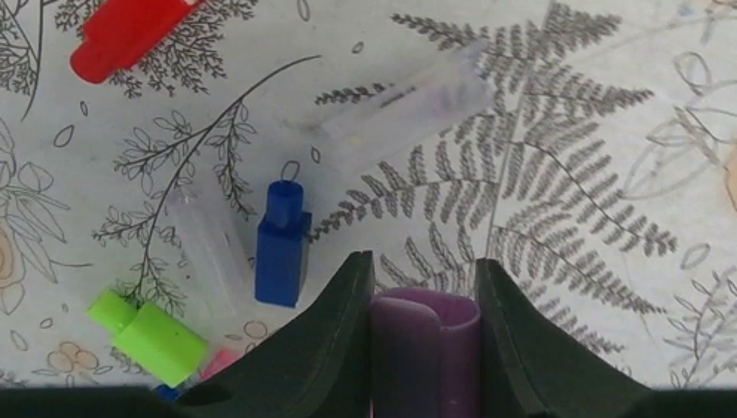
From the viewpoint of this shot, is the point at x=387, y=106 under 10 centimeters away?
No.
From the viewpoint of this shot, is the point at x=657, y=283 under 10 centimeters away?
No.
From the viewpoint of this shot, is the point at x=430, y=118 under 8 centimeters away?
No.
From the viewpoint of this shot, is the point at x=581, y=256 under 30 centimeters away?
Yes.
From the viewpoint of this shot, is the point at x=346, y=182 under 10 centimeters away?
No.
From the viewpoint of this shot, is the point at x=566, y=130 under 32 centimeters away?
Yes.
